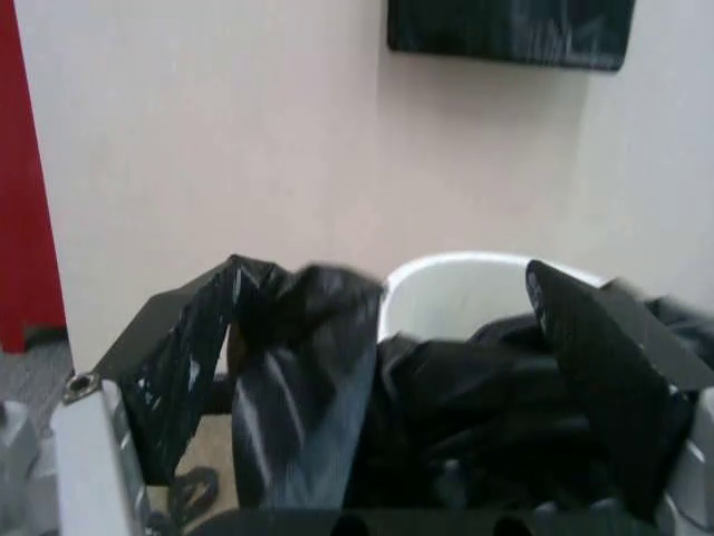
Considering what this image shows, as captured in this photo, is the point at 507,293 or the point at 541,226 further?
the point at 541,226

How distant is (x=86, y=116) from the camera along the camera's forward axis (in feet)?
1.35

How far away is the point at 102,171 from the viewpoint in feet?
1.41

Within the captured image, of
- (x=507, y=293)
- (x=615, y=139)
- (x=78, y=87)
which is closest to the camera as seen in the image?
(x=507, y=293)

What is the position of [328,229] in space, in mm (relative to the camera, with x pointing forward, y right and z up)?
(510, -37, 43)

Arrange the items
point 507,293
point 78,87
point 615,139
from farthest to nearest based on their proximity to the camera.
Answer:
point 615,139
point 78,87
point 507,293

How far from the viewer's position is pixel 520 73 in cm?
49.9

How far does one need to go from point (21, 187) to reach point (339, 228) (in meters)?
0.49

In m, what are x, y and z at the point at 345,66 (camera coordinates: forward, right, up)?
(0.451, -0.012, 0.191)

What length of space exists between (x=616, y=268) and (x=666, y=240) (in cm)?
9.4

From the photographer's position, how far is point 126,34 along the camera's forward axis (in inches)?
15.59

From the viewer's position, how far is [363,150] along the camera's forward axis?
0.49m

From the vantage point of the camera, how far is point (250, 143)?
1.495 ft

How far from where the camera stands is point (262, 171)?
0.47 m

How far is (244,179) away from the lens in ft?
1.53

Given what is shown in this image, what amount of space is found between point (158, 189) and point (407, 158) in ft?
1.06

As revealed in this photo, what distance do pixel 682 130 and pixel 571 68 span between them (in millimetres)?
244

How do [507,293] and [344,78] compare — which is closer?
[507,293]

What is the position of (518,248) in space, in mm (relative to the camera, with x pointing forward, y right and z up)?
(570, 258, 26)

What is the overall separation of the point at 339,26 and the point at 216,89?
0.16 m

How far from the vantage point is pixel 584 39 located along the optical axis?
0.45 metres

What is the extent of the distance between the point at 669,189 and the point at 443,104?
408mm
